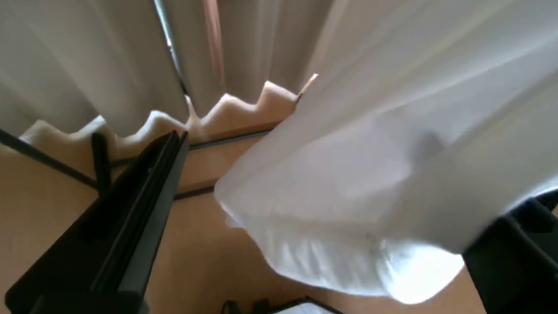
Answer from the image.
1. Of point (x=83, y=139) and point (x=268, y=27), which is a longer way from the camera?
point (x=83, y=139)
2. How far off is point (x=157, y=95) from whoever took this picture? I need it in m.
1.019
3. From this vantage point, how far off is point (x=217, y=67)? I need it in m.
0.981
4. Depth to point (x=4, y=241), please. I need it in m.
1.010
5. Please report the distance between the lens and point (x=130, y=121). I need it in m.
1.071
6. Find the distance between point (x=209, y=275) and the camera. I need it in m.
1.061
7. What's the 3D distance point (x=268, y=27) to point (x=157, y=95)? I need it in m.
0.420
